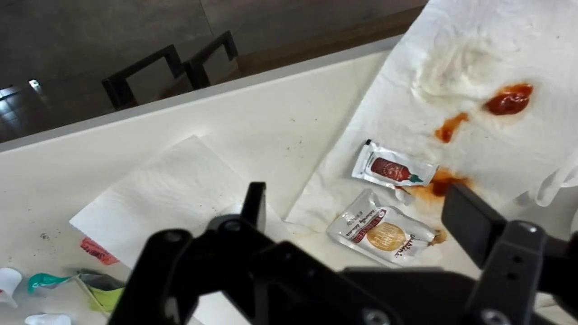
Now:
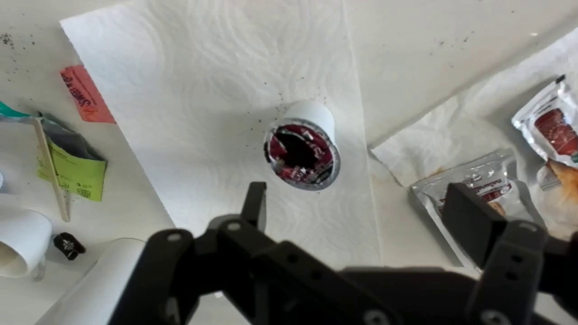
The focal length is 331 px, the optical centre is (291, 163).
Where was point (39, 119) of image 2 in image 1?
[77, 276]
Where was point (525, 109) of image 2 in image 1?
[358, 166]
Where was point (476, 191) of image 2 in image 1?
[364, 221]
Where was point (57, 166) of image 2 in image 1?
[99, 300]
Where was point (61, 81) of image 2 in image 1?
[82, 250]
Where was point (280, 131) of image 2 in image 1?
hidden
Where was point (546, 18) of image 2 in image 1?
[337, 115]
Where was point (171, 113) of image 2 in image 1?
hidden
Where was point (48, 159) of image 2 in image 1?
[92, 297]
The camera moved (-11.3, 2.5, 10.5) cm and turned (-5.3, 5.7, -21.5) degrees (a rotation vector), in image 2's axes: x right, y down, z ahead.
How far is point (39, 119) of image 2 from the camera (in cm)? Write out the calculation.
In image 1: (77, 276)
Lens distortion: small
With the camera's turn undone = (77, 276) rotated by (5.3, -5.7, 21.5) degrees = (8, 154)
Disparity in y = 154 - 119 = 35 px
Pixels from centre = 154 - 163 = -9 px
Depth = (focal length × move down - pixels from centre × move ahead) / disparity = (331 × 2.5 - (-9) × 10.5) / 35 = (827.5 - (-94.5)) / 35 = 922 / 35 = 26.3 cm
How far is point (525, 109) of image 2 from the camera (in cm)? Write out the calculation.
In image 1: (358, 166)
Lens distortion: small
With the camera's turn undone = (358, 166) rotated by (5.3, -5.7, 21.5) degrees = (325, 154)
Disparity in x = 325 - 525 = -200 px
Pixels from centre = 325 - 291 = 34 px
Depth = (focal length × move right - pixels from centre × move ahead) / disparity = (331 × (-11.3) - 34 × 10.5) / (-200) = (-3740.3 - 357) / (-200) = -4097.3 / (-200) = 20.5 cm
